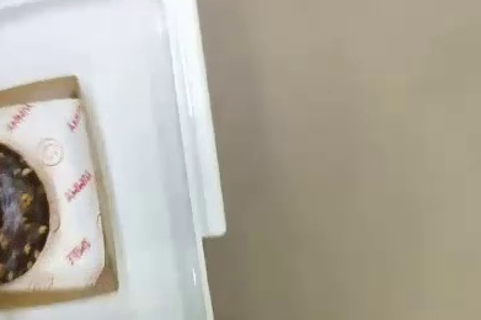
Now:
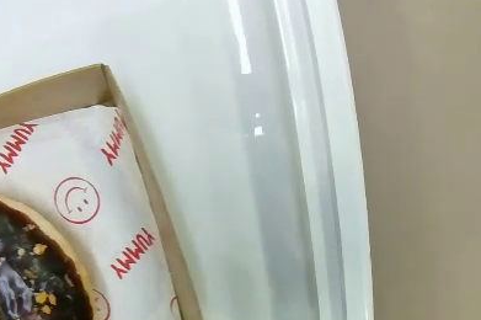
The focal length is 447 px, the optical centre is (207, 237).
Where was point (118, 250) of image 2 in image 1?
[70, 184]
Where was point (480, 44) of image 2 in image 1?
[301, 74]
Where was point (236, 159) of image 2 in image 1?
[141, 134]
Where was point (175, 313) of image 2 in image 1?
[99, 227]
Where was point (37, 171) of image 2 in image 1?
[29, 133]
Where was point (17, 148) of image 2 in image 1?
[20, 118]
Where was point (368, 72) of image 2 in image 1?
[223, 90]
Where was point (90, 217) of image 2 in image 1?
[56, 162]
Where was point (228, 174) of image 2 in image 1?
[136, 143]
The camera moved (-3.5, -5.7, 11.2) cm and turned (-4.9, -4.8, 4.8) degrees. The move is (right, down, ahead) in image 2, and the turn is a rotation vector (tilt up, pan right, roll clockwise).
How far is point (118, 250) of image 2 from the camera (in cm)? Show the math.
Same point in image 1: (70, 184)
Lens distortion: too large to triangulate
Depth by eye: about 16.7 cm
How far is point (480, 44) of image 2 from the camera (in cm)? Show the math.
Same point in image 1: (301, 74)
Lens distortion: too large to triangulate
Depth by eye: about 14.0 cm
